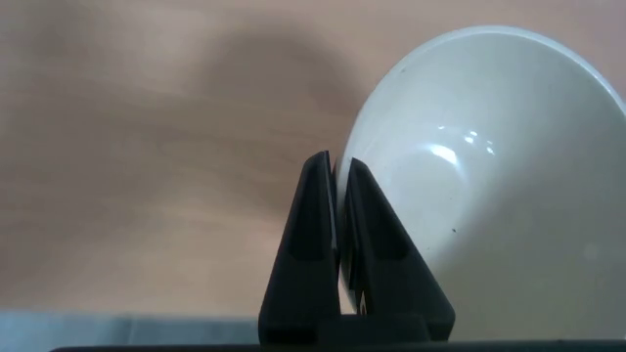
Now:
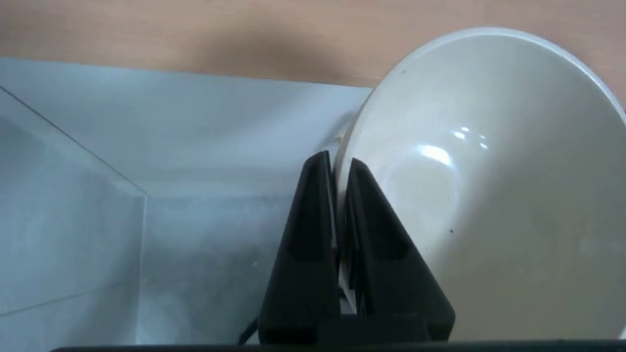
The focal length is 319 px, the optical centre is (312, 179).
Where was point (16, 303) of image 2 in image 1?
out of view
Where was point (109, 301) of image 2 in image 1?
out of view
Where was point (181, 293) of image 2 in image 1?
out of view
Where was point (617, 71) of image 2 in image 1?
out of view
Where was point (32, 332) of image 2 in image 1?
out of view
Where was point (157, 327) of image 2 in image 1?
out of view
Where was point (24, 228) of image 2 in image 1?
out of view
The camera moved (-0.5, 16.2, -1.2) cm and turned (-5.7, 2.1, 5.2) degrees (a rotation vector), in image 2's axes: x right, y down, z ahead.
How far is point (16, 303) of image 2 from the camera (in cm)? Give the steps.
In image 1: out of view, so can't triangulate
Depth ≈ 36.7 cm
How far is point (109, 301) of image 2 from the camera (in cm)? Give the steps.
In image 1: out of view, so can't triangulate
Depth ≈ 66.5 cm
